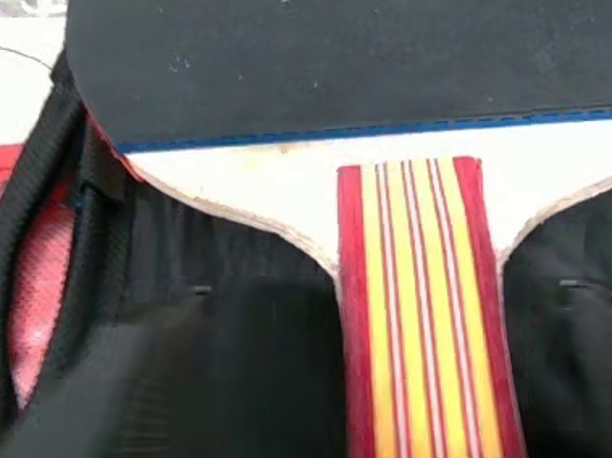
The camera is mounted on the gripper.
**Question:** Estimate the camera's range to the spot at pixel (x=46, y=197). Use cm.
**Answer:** The spot at pixel (x=46, y=197) sits about 14.5 centimeters away.

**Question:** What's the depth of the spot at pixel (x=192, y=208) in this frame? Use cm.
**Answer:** It's about 13.7 centimeters away.

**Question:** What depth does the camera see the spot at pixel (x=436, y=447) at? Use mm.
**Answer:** Maybe 84 millimeters.

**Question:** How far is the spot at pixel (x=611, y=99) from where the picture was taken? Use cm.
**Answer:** 12.0 centimeters.

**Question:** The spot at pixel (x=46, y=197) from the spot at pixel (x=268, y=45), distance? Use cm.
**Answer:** Around 6.2 centimeters.

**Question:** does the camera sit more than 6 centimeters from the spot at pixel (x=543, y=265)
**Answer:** Yes.

